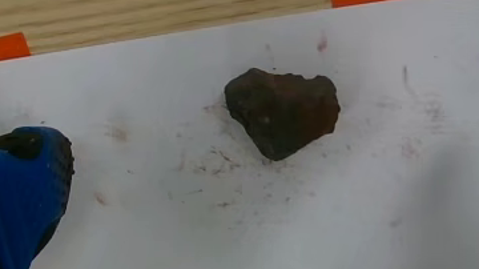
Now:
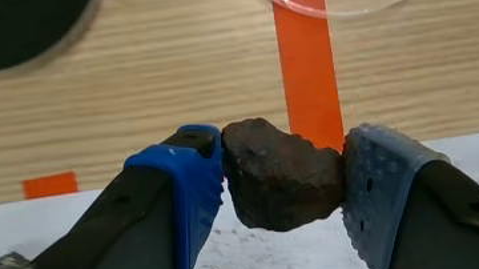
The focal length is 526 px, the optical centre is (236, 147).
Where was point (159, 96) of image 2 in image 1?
out of view
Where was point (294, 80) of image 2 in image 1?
out of view
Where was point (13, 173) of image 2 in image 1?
out of view
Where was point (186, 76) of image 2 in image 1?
out of view
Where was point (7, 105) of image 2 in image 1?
out of view
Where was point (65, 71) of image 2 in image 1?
out of view
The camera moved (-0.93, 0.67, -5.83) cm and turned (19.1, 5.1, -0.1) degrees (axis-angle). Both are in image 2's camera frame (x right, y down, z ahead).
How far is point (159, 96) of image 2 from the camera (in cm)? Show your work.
Same point in image 1: out of view, so can't triangulate
Depth ≈ 19.8 cm
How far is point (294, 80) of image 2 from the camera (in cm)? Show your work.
Same point in image 1: out of view, so can't triangulate
Depth ≈ 20.0 cm
